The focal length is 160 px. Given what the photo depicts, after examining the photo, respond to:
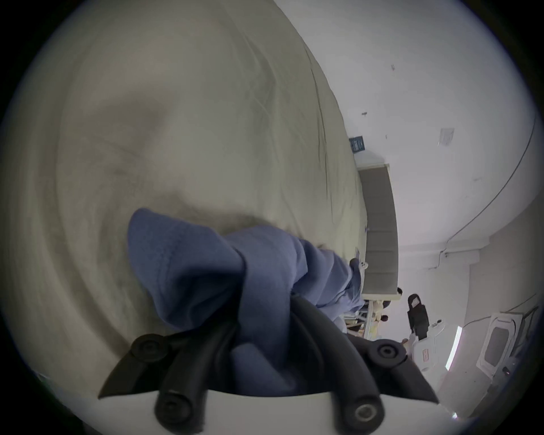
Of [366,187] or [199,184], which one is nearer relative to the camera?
[199,184]

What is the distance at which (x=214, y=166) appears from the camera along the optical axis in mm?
92

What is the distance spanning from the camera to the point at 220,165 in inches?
3.77

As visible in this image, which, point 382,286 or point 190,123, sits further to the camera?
point 382,286

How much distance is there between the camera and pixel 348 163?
2.169 ft

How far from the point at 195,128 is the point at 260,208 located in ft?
0.252

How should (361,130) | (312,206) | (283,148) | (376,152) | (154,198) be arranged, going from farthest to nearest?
(376,152), (361,130), (312,206), (283,148), (154,198)

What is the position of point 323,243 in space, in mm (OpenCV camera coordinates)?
(85, 42, 260)

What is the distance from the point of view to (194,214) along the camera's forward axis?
0.267 feet

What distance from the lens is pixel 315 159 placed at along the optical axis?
0.241 metres

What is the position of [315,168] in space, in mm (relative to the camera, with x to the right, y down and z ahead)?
(68, -78, 240)

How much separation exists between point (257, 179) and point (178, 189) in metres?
0.066

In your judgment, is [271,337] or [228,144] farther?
[228,144]

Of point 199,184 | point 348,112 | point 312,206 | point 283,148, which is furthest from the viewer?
point 348,112

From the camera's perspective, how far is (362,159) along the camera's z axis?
1.332 meters

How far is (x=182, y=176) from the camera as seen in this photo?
0.244 ft

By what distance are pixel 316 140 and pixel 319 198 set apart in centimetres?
10.6

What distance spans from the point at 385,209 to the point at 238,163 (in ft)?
4.569

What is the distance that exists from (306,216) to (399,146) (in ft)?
5.004

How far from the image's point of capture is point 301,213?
0.622ft

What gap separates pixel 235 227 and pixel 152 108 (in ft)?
0.288

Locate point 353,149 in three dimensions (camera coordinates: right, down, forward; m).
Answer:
(0.740, -0.624, 1.265)

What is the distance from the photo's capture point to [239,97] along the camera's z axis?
0.104 meters
